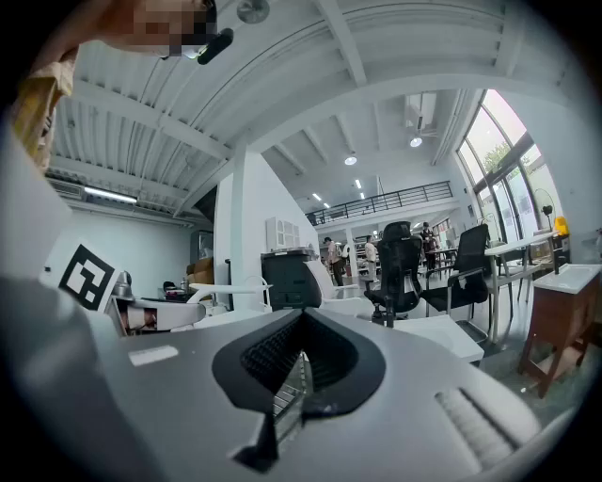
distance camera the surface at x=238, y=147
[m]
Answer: 1.55
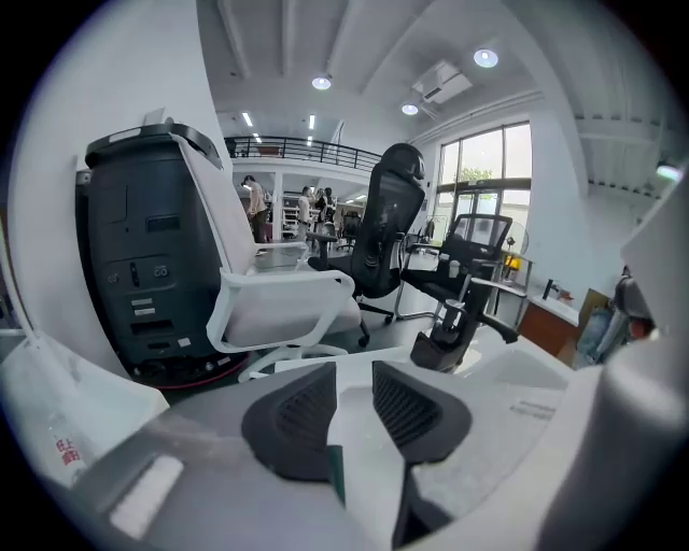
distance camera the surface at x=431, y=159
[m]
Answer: 4.19
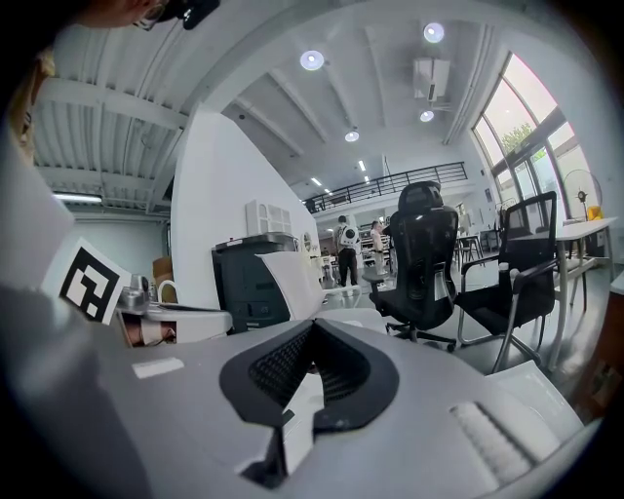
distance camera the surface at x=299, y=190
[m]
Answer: 6.52
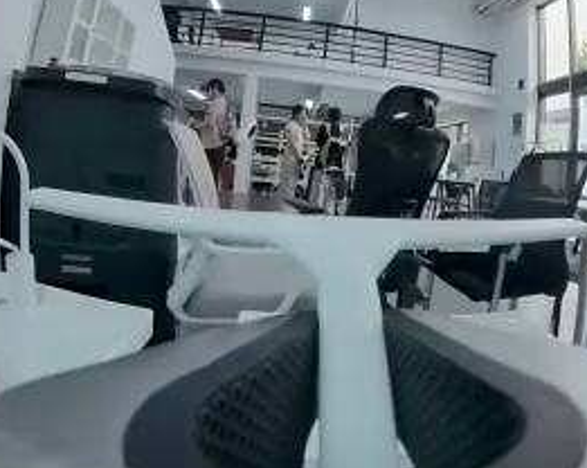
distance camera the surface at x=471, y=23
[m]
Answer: 5.02
